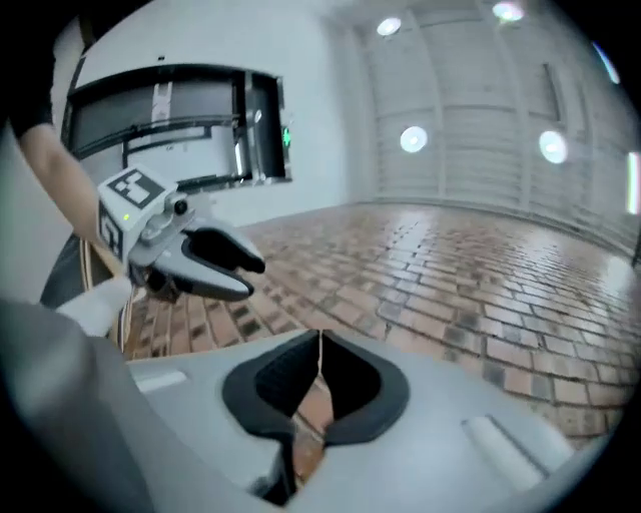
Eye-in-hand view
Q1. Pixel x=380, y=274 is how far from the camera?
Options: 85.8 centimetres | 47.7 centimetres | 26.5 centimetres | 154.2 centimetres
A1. 47.7 centimetres

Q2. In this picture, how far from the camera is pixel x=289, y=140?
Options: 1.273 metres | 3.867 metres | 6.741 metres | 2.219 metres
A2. 2.219 metres

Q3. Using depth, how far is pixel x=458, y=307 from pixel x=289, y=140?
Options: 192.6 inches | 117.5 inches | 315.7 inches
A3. 117.5 inches

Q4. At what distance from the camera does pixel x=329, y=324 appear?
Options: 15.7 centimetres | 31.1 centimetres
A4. 31.1 centimetres

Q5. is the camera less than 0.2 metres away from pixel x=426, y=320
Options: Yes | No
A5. No

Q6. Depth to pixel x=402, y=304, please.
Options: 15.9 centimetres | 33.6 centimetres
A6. 33.6 centimetres

